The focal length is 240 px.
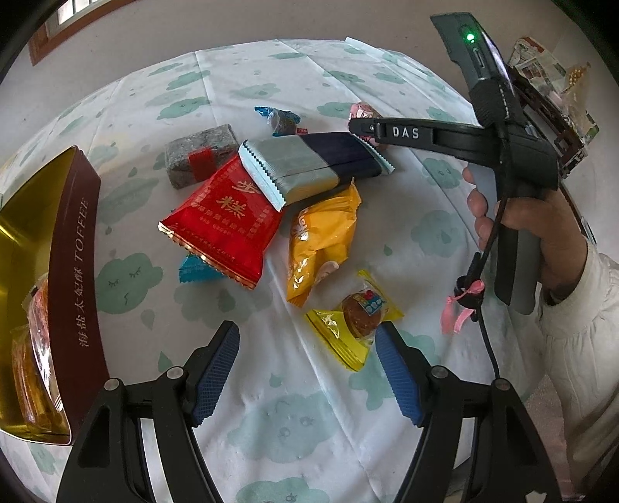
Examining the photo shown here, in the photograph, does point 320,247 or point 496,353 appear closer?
point 320,247

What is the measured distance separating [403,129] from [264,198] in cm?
9.9

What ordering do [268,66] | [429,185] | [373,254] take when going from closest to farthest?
[373,254]
[429,185]
[268,66]

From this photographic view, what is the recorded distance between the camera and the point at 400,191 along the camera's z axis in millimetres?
198

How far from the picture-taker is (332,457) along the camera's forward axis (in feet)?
0.363

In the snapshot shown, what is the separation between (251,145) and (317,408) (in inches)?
6.66

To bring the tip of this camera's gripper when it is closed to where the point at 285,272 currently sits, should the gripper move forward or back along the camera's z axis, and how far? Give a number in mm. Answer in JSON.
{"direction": "forward", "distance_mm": 23}

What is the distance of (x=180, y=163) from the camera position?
14.8 cm

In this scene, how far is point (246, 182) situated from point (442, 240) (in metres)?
0.164

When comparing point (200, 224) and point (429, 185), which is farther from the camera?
point (429, 185)

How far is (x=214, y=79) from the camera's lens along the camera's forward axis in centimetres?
24.7

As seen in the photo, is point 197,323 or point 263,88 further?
point 263,88

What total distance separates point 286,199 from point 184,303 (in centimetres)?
9.1

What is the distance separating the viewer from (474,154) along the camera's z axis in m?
0.095

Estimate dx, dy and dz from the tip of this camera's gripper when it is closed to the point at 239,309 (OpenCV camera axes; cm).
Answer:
(-4.2, -0.6, 1.0)

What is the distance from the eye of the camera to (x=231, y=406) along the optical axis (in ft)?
0.385

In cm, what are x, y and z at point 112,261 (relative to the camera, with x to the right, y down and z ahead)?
(-15.0, -0.1, 13.8)

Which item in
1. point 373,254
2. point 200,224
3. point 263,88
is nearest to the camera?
point 200,224

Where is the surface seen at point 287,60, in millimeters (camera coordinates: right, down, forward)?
(-35, -344, 294)

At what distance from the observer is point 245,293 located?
0.145 meters

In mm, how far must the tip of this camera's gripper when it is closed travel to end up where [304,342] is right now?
15

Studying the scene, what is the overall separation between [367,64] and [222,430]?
565 millimetres

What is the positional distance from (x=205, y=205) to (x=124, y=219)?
100 millimetres

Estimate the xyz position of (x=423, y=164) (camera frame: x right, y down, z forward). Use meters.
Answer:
(0.124, -0.107, 0.220)

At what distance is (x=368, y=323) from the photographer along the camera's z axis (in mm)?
125

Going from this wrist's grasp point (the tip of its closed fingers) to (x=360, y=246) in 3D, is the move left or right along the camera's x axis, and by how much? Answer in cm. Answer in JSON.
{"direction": "right", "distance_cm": 3.8}

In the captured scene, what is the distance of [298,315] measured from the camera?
0.474 ft
